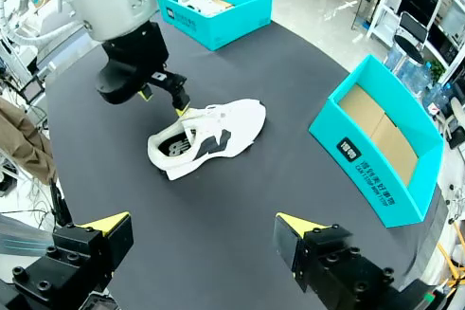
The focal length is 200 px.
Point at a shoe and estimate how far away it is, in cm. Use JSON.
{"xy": [208, 136], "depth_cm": 40.6}
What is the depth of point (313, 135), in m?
0.454
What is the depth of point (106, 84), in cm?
24.0
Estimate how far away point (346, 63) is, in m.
1.508
